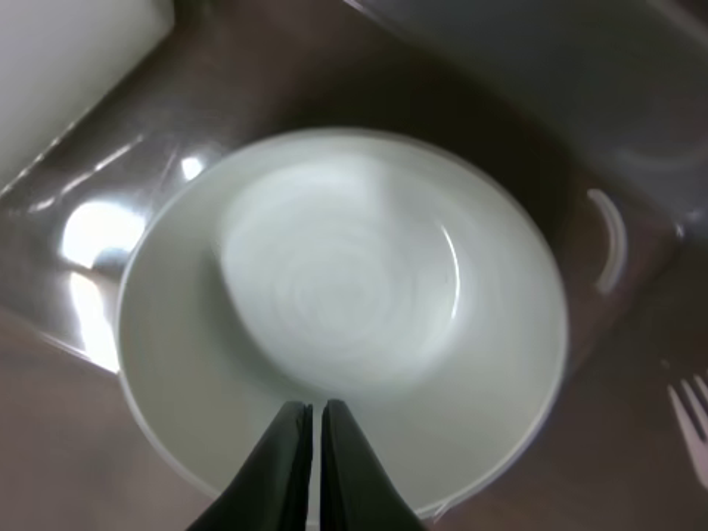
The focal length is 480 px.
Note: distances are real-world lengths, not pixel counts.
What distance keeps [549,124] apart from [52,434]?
228 mm

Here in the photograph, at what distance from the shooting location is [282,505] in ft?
0.19

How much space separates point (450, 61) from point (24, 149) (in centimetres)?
12.6

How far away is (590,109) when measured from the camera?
16.4 centimetres

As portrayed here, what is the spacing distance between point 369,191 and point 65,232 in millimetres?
111

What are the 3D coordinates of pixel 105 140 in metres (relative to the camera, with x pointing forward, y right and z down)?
(0.156, -0.085, -0.043)

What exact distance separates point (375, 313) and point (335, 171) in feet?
0.17

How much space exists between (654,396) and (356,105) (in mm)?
164

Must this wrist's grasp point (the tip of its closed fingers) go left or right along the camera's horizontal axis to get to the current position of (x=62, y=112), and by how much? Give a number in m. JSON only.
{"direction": "left", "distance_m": 0.060}

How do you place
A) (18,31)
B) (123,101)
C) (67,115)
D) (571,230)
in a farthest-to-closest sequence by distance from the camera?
(571,230) → (123,101) → (67,115) → (18,31)

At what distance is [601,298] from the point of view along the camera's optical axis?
18.6 cm

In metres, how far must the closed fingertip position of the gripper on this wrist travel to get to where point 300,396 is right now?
0.09

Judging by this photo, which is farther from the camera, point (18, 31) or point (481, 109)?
point (481, 109)

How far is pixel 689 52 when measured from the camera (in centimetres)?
16.0

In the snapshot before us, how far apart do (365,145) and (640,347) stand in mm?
135

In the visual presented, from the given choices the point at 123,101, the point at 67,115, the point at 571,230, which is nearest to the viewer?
the point at 67,115

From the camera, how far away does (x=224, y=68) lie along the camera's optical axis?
0.498 ft

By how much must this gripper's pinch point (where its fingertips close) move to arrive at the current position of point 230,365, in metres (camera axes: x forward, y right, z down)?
(0.075, -0.036, 0.001)

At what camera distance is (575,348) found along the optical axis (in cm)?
19.2

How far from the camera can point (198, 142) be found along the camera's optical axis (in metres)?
0.16

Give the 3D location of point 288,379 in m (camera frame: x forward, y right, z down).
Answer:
(0.179, -0.025, 0.043)

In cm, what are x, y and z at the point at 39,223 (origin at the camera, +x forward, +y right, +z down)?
(16.4, -11.5, -1.5)

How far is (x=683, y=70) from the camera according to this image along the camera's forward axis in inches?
6.36

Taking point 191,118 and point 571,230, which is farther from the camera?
point 571,230

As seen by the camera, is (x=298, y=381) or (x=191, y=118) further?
(x=298, y=381)

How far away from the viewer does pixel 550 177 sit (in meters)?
0.17

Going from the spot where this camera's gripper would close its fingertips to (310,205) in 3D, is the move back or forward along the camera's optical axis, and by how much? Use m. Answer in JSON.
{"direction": "forward", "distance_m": 0.063}
